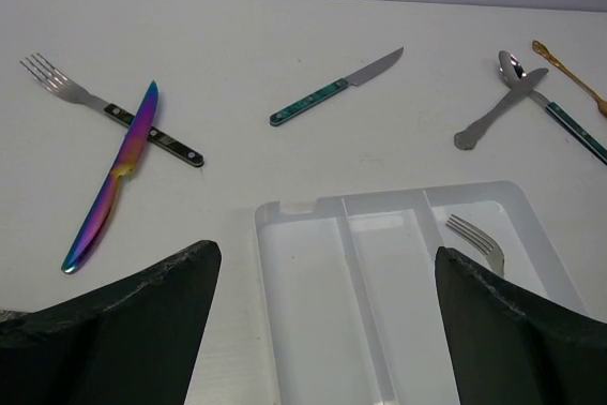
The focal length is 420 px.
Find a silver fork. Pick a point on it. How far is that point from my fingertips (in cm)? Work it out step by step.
Where the fingertips would meet: at (324, 254), depth ≈ 14.9 cm
Silver fork: at (487, 246), depth ≈ 40.7 cm
Forward = object depth − fingertip depth = 40.7 − 14.9 = 25.8 cm
Right of the fingertips ≈ 14.8 cm
Down from the fingertips ≈ 2.1 cm
Straight-line distance = √(forward² + right² + down²) = √(25.8² + 14.8² + 2.1²) = 29.8 cm
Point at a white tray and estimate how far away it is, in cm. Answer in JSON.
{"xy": [368, 393], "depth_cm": 31.4}
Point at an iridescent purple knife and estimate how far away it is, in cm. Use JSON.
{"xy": [133, 145], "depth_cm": 39.3}
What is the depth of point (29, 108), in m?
0.410
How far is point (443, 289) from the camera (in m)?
0.137
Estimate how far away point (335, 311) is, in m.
0.346
